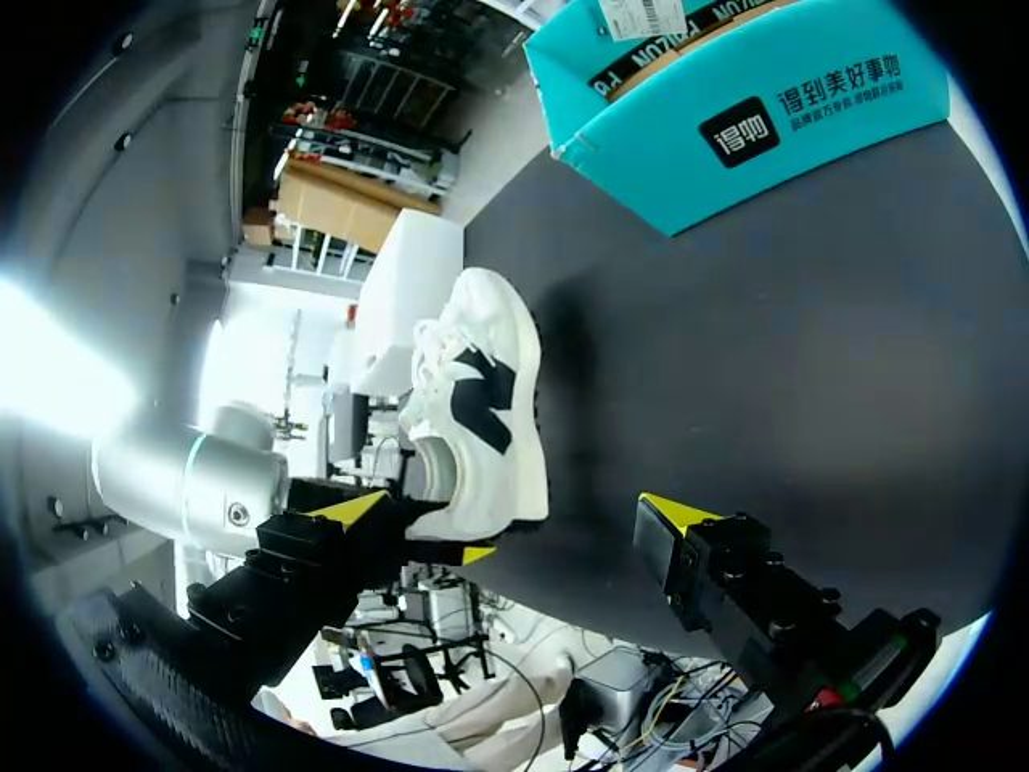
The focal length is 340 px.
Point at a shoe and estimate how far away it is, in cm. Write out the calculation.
Position in the image: (476, 357)
Edge pixels: (403, 408), (532, 401)
Apparent size = √((532 - 403)² + (408 - 401)²) = 129 px
Physical size ≈ 12.3 cm
Distance = focal length × physical size / apparent size = 340 × 12.3 / 129 = 32.4 cm
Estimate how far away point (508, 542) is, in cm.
44.6
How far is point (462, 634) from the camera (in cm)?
164.4
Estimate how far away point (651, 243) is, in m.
0.313
